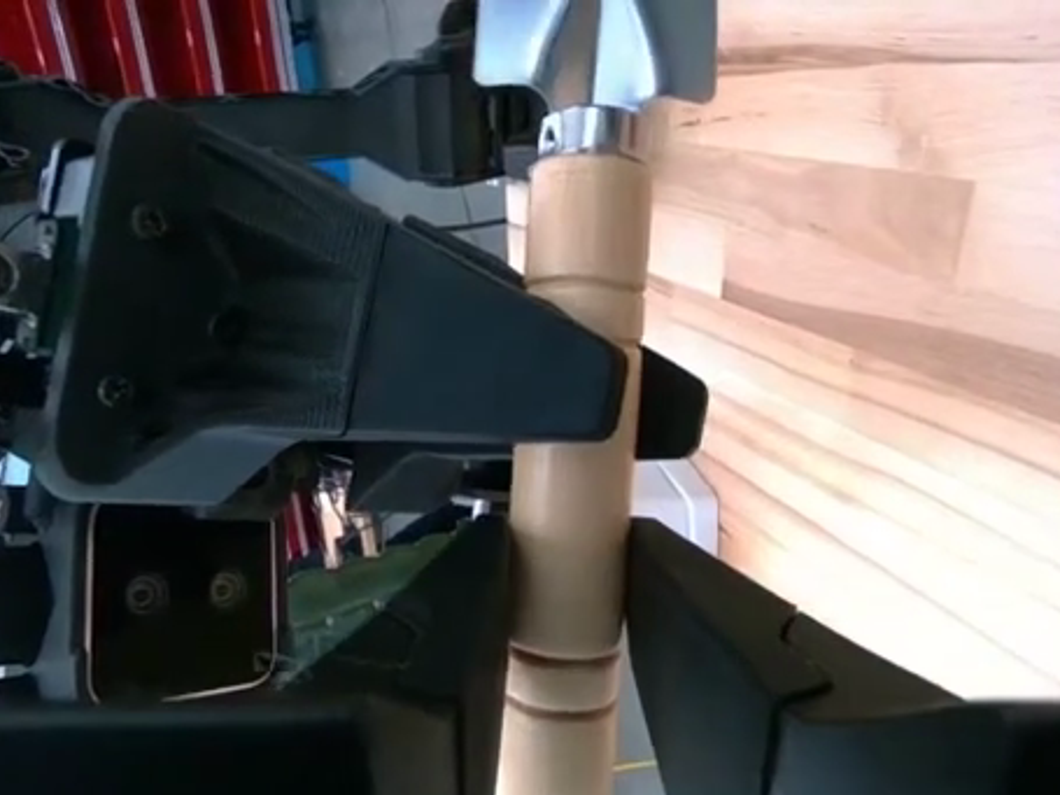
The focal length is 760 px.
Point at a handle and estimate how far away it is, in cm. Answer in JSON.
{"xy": [590, 187], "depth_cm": 8.8}
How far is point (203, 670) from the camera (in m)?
0.156
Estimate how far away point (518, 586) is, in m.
0.100
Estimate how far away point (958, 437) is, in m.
0.362
